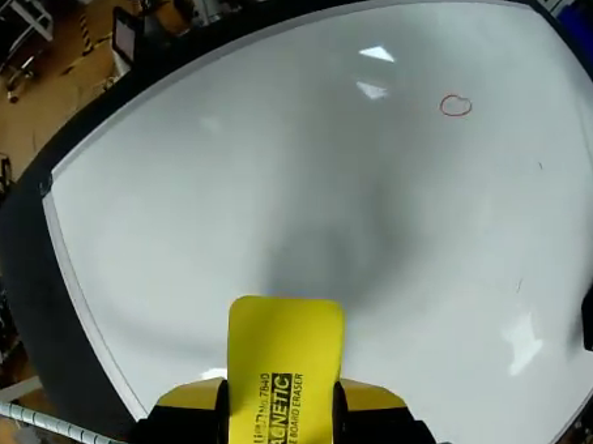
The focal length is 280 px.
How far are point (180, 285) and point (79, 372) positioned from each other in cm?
14.7

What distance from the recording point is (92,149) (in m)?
0.199

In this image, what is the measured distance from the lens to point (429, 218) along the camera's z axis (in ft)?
0.609

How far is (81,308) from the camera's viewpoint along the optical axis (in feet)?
0.572

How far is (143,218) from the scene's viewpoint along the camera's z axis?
0.612 feet

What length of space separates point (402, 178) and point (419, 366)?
0.139m

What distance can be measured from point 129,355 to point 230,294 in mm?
102

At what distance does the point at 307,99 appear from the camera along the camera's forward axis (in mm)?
201

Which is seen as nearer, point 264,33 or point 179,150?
point 179,150

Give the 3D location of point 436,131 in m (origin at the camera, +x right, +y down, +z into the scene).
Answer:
(0.115, -0.078, 0.198)

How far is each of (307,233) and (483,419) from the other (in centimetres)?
23.5

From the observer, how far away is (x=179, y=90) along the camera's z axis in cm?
20.6

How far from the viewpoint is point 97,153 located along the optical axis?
198 mm

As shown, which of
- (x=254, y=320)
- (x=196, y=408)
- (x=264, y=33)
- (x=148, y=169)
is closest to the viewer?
(x=196, y=408)

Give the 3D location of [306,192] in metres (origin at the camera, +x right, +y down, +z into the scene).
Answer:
(0.007, -0.020, 0.189)

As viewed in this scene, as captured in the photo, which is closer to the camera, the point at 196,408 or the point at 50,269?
the point at 196,408

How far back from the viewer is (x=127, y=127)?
0.660 ft

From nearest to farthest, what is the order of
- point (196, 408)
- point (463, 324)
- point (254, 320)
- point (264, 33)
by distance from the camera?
point (196, 408), point (254, 320), point (463, 324), point (264, 33)

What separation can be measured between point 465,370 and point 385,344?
0.080m

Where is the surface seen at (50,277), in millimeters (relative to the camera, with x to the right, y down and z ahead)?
(-232, 42, 179)

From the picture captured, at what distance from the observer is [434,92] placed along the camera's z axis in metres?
0.205

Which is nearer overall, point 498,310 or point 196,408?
point 196,408

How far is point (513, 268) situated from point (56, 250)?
409mm
